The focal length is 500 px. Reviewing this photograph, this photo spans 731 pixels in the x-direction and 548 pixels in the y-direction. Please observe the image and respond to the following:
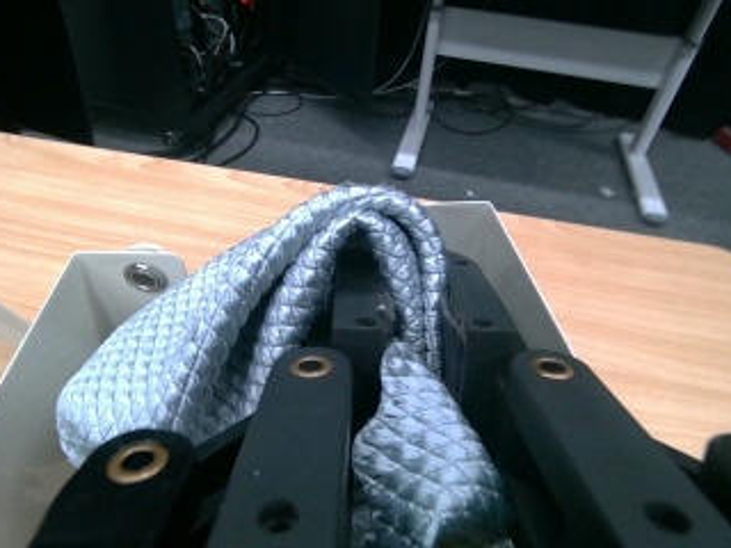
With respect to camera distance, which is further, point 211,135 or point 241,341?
point 211,135

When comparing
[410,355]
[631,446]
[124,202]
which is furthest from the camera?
[124,202]

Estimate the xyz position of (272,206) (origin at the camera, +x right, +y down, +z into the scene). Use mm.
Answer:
(-70, -51, 374)

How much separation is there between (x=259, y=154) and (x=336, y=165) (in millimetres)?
248

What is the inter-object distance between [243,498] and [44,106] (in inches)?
58.63

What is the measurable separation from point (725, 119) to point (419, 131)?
3.601 feet

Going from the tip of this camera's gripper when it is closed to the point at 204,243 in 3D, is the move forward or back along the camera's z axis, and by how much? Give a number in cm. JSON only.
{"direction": "forward", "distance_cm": 22.9}

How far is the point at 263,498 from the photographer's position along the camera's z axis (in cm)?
5.1

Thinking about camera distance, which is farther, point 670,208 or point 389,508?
point 670,208

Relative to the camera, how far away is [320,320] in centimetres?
9.6

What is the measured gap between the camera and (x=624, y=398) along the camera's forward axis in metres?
0.27

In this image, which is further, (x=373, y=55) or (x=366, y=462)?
(x=373, y=55)

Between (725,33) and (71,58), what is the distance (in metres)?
1.89

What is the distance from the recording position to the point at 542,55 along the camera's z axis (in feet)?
4.93

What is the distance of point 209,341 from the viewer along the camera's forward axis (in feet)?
0.29

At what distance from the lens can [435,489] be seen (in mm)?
64

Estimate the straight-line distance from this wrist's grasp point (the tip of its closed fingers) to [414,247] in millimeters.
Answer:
18

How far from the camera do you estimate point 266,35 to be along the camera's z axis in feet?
5.85

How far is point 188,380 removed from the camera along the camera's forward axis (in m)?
0.09

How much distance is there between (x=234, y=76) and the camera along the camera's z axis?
1.69 metres

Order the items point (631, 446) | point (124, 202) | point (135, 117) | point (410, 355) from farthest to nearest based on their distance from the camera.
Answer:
point (135, 117) → point (124, 202) → point (410, 355) → point (631, 446)

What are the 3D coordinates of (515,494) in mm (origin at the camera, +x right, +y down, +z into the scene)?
(20, 30, 68)

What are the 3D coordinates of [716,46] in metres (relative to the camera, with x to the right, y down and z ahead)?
(1.133, -0.735, 1.598)

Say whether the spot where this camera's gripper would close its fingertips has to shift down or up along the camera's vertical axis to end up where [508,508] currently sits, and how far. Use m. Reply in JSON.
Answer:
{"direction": "down", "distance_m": 0.025}

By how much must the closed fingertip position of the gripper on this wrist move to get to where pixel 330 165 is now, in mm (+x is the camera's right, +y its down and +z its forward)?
(-117, -340, 1413)

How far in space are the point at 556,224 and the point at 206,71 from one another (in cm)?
146.2

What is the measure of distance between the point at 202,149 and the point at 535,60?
1.06 m
